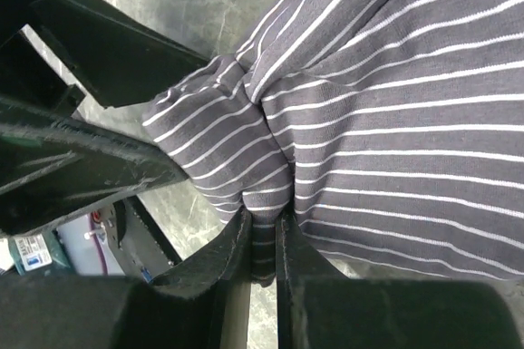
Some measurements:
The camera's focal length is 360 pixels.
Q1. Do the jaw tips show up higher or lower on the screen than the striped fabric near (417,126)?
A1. Lower

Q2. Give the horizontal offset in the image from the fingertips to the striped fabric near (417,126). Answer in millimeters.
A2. Right by 43 millimeters

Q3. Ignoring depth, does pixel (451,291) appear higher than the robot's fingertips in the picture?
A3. No

